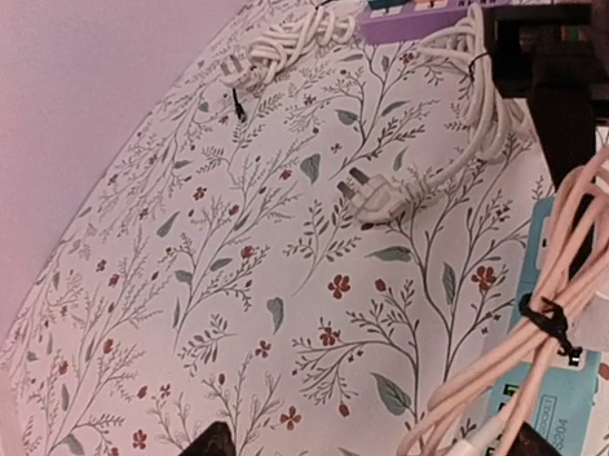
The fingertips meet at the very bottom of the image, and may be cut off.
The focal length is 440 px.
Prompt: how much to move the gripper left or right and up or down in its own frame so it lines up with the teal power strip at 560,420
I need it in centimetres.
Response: 8.6 to the right; 6.7 down

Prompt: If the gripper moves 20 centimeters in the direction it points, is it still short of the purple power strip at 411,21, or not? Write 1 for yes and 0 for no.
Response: 1

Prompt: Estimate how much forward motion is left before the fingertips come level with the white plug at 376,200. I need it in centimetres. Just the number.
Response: 23.3

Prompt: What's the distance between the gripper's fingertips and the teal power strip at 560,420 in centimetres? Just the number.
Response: 12.3

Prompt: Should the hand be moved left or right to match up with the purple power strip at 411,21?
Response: right

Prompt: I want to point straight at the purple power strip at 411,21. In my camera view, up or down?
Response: up

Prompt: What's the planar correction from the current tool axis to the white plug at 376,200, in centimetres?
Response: 0.5 to the right; 3.3 down

